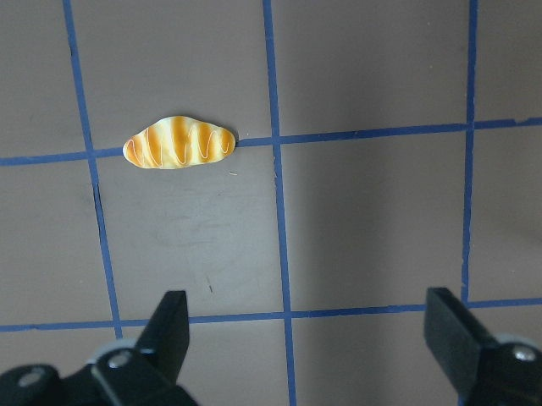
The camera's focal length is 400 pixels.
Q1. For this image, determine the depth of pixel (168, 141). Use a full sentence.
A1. Measured from the camera, pixel (168, 141) is 46.5cm away.

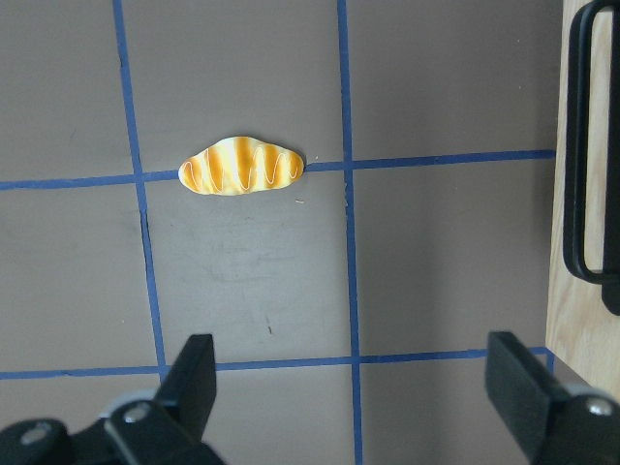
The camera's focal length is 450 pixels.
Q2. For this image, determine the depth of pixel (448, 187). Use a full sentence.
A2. Measured from the camera, pixel (448, 187) is 51.7cm away.

